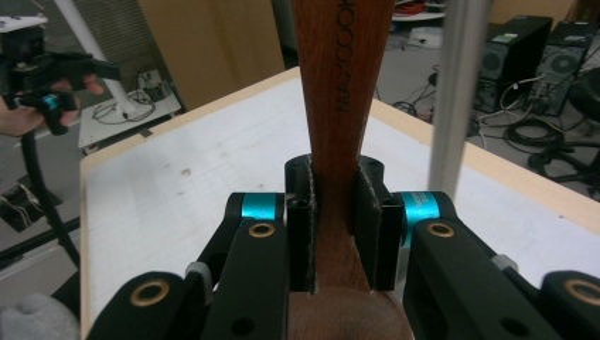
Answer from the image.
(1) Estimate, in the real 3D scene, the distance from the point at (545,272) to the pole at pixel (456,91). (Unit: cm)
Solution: 26cm
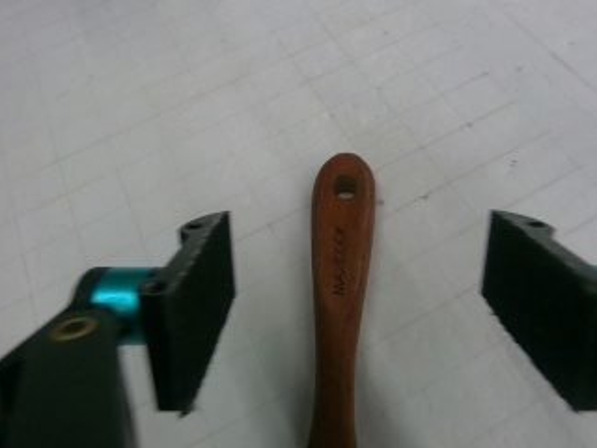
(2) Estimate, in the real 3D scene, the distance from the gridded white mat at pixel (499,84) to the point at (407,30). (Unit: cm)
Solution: 5cm
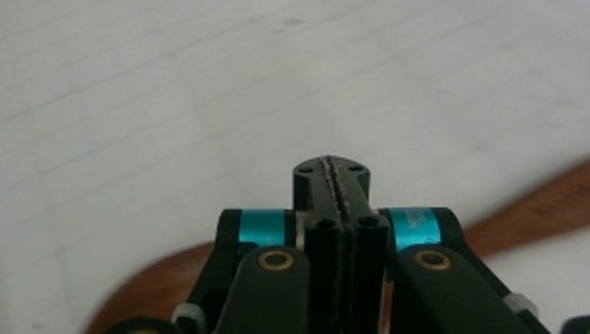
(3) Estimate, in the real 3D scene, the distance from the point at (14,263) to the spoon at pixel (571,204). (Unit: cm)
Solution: 21cm
